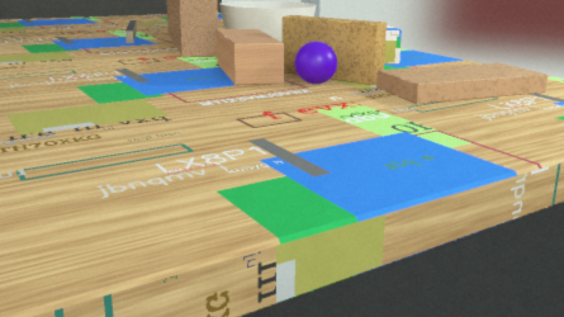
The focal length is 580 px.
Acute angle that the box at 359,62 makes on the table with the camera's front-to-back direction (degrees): 56°
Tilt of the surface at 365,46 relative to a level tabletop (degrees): 90°
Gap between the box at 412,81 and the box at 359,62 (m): 0.013 m
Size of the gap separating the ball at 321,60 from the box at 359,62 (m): 0.008 m
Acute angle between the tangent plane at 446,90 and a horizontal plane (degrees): 90°
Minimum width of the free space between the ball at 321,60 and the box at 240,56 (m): 0.010 m
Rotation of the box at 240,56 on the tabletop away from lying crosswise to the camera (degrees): 76°
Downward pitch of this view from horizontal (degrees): 19°
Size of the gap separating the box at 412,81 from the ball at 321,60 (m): 0.036 m
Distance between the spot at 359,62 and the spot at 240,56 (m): 0.107 m
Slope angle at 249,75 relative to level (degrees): 90°
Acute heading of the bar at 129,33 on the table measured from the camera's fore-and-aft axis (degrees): 12°
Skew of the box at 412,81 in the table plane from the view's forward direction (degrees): 69°
